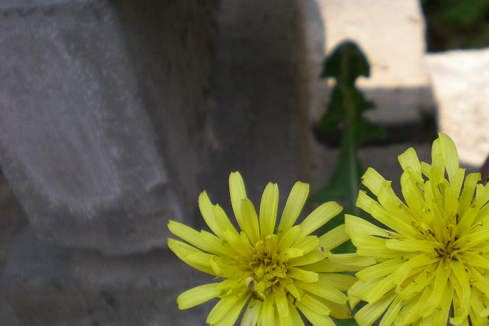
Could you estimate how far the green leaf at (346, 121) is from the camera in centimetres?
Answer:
Roughly 22.8 cm
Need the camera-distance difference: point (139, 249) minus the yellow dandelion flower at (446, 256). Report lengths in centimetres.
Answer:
Roughly 3.8 cm
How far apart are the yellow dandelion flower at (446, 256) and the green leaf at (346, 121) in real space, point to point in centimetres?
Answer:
Roughly 7.2 cm
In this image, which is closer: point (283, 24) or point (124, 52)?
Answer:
Point (124, 52)
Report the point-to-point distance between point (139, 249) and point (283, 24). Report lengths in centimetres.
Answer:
Roughly 7.2 cm
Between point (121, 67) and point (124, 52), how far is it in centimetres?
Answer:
Roughly 0.3 cm
